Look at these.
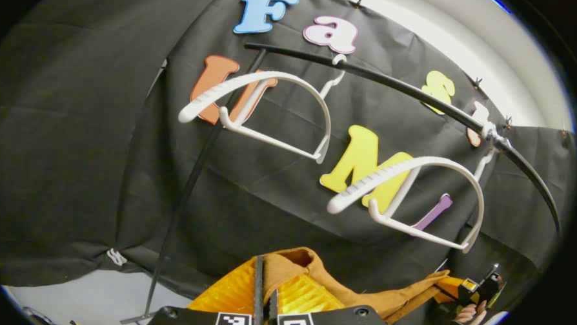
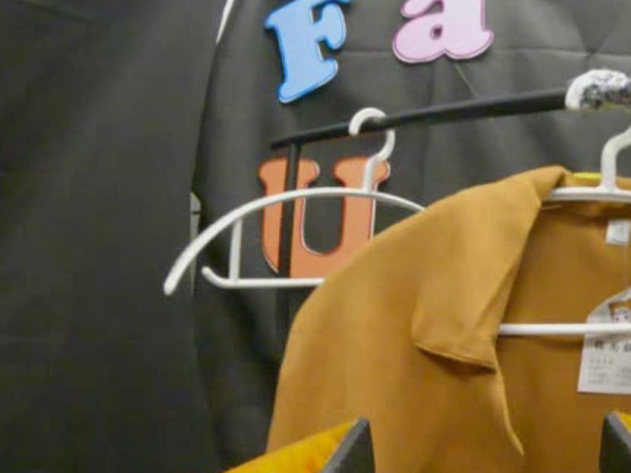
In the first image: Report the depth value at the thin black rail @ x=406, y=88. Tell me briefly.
Maybe 223 mm.
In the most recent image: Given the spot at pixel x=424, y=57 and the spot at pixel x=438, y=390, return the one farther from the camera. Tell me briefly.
The spot at pixel x=424, y=57 is more distant.
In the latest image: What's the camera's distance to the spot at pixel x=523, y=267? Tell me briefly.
Approximately 262 mm.
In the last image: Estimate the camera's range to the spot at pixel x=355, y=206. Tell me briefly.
The depth is 900 mm.
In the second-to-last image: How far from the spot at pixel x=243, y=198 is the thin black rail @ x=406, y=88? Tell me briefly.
627 mm
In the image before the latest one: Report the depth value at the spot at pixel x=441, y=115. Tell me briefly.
The camera is 659 mm from the spot at pixel x=441, y=115.
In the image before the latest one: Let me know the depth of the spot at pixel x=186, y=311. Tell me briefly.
It's 55 mm away.
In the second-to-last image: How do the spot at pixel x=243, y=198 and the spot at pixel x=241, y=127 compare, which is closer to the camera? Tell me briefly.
The spot at pixel x=241, y=127 is closer.
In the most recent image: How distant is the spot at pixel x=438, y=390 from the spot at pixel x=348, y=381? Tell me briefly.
That's roughly 51 mm.
